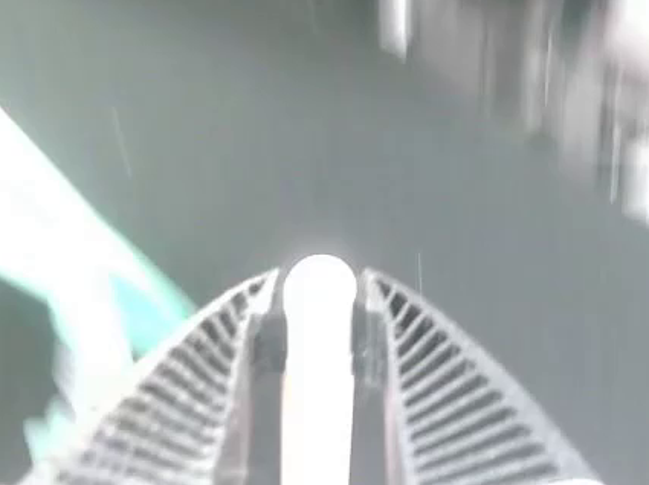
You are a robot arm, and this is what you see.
Question: Is the point at (295, 224) more in the foreground than the point at (614, 34)?
Answer: Yes.

Question: the depth at the point at (619, 98)?
Answer: It's roughly 1286 mm from the lens.

Question: Estimate, in the real 3D scene, the distance from the point at (614, 34) to the point at (411, 202).
Answer: ~1190 mm

Question: How distant is the point at (579, 40) from the point at (619, 98)?
Answer: Roughly 176 mm.

Question: how far away is the point at (84, 14) from the point at (464, 154)
Answer: 263 mm

Question: Given the point at (579, 40) and the point at (84, 14), return the one closer to the camera.
Answer: It's the point at (84, 14).

Question: Give me the depth of the point at (411, 202).
Answer: Its depth is about 425 mm.

Question: depth from camera for the point at (464, 154)
Answer: Maybe 454 mm.

